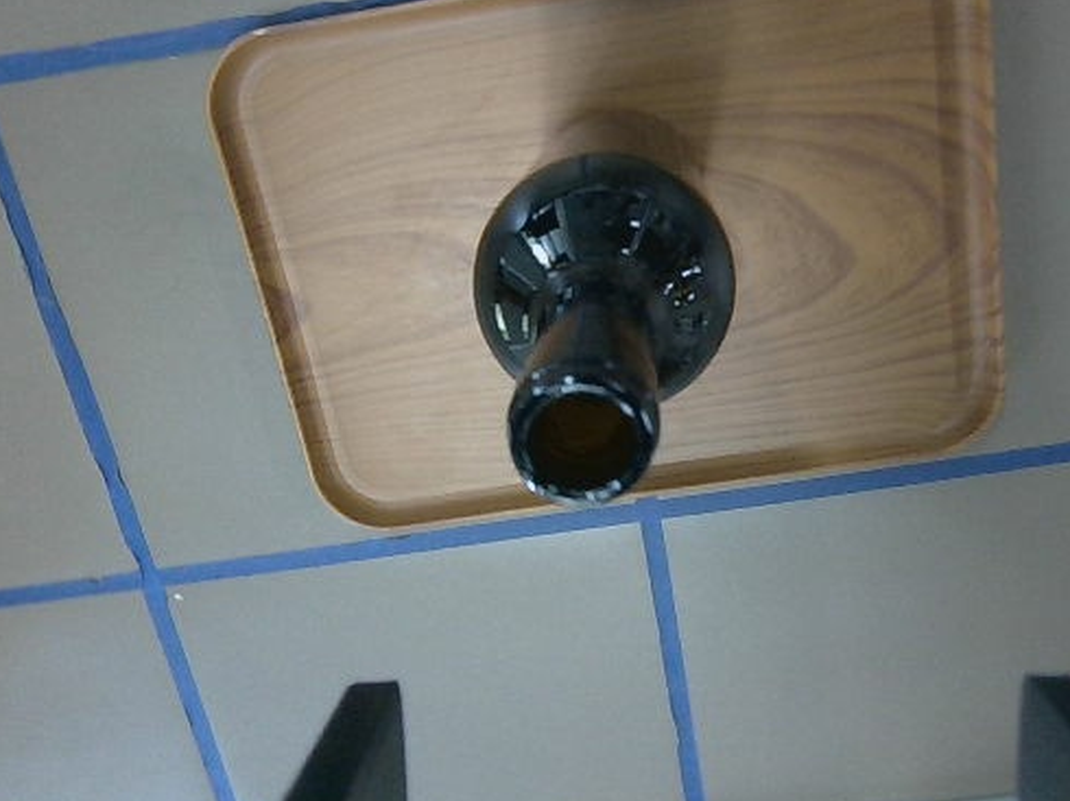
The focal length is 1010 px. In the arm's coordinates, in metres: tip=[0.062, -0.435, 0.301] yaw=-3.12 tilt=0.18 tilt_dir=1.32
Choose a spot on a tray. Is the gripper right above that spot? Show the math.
Tray: at (811, 70)
Spot straight below the gripper: (686, 294)
Offset right in the picture: about 0.049 m
Offset up in the picture: about 0.093 m
Picture right, in the arm's axes = (cos(yaw), sin(yaw)) = (cos(-3.12), sin(-3.12)) = (-1.000, -0.022)
Picture up, in the arm's axes = (-sin(yaw), cos(yaw)) = (0.022, -1.000)
Move = offset right * picture right + offset up * picture up = 0.049 * (-1.000, -0.022) + 0.093 * (0.022, -1.000) = (-0.047, -0.094) m
New position = tip + move = (0.062, -0.435) + (-0.047, -0.094) = (0.015, -0.529) m
Length of the move = sqrt((-0.047)^2 + (-0.094)^2) = 0.105 m
Lined up (within 0.02 m)? 0.105 >= 0.02, so no
